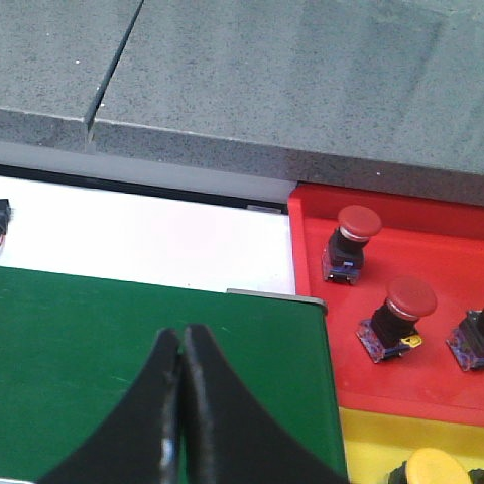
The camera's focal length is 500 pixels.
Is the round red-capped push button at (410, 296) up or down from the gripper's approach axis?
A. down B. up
A. down
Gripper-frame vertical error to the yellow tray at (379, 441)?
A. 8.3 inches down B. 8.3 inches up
A. 8.3 inches down
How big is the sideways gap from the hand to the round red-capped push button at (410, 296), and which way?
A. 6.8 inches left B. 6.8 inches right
B. 6.8 inches right
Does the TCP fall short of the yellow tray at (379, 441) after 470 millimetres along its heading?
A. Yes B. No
B. No
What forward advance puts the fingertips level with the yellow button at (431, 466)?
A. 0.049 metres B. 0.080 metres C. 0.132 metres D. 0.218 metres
C. 0.132 metres
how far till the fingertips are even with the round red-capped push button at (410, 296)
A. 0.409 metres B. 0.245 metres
B. 0.245 metres
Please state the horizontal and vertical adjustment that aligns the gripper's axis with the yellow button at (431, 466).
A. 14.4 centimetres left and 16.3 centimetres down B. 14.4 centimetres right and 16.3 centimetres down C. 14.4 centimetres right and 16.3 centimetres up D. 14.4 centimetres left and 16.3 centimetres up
B. 14.4 centimetres right and 16.3 centimetres down
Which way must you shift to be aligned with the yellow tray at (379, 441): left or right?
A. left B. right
B. right
